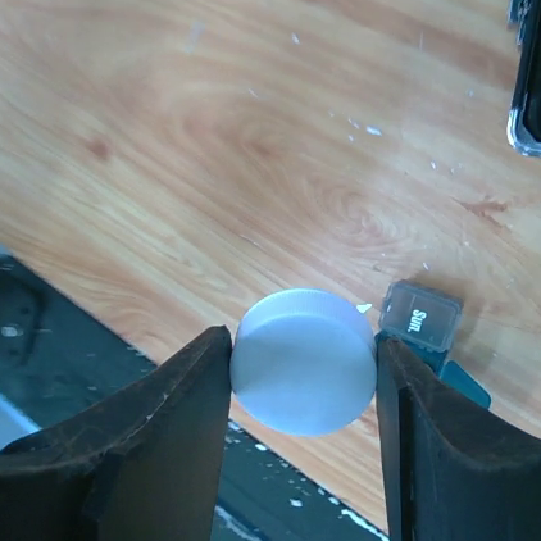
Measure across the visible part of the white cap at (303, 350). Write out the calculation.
Real size ≈ 3.9 cm
Edges: (303, 289), (303, 435)
Size in pixels = 435 − 289 = 146 px
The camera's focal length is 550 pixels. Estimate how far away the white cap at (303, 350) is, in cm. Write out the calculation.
Depth = focal length × real size ÷ size in pixels = 550 × 3.9 ÷ 146 = 14.7 cm
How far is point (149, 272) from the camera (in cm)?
38.0
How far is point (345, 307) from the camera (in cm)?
14.0
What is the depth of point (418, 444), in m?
0.08
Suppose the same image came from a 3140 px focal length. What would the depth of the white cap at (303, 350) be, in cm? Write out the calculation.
Depth = focal length × real size ÷ size in pixels = 3140 × 3.9 ÷ 146 = 83.9 cm
